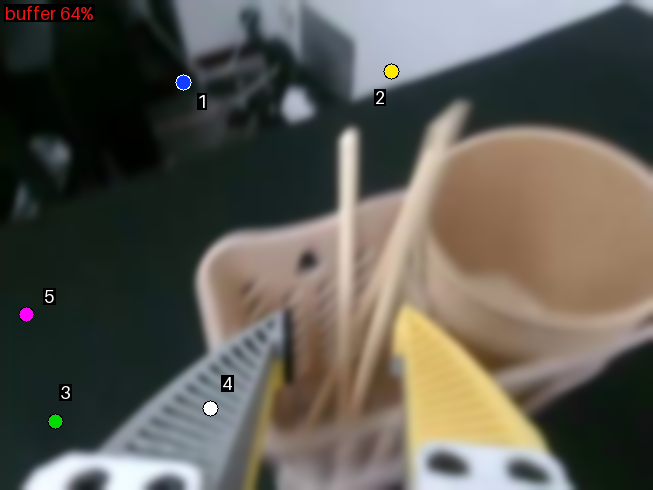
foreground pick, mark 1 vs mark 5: Mark 5.
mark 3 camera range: 11.2 inches.
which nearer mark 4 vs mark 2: Mark 4.
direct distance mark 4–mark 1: 75.2 inches.
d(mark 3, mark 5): 3.5 inches.
